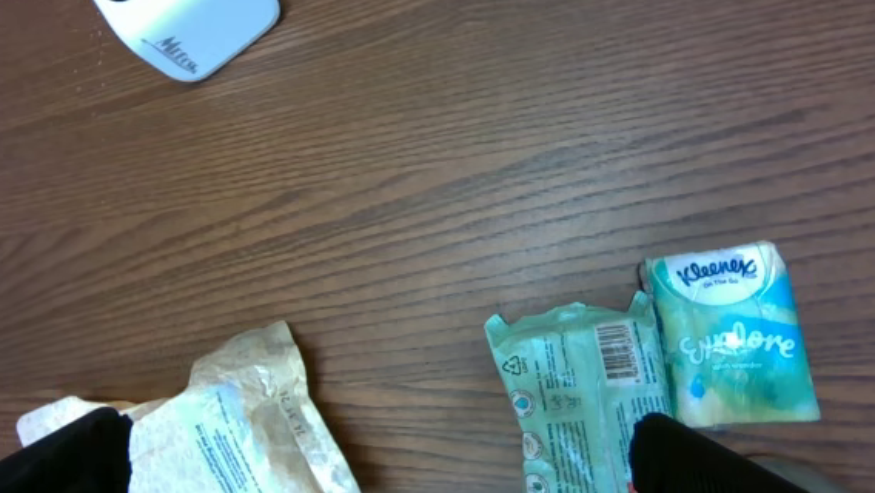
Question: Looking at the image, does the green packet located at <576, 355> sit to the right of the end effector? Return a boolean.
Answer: true

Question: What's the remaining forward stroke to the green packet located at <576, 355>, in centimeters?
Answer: 12.0

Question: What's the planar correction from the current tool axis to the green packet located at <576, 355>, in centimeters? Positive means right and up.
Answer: [8.5, -6.8]

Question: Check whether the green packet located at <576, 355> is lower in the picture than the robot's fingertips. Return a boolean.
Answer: false

